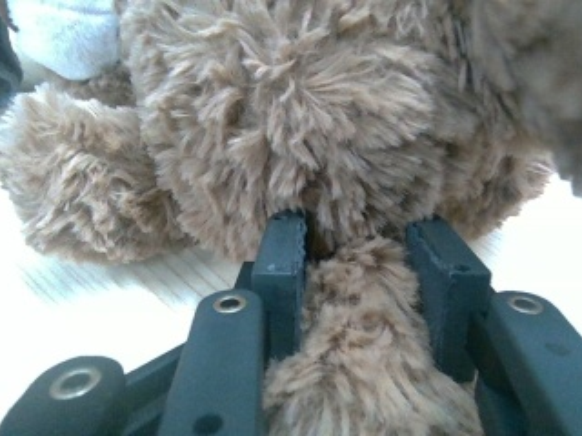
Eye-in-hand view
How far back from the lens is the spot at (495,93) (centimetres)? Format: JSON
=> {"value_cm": 7.8}
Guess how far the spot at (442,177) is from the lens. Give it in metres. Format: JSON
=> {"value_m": 0.087}
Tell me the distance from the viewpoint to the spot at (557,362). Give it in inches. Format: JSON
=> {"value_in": 2.1}
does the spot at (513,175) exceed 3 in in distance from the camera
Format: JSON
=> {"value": true}
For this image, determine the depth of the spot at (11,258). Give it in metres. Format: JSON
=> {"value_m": 0.174}
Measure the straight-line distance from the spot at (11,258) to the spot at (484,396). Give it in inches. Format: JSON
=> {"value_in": 7.3}
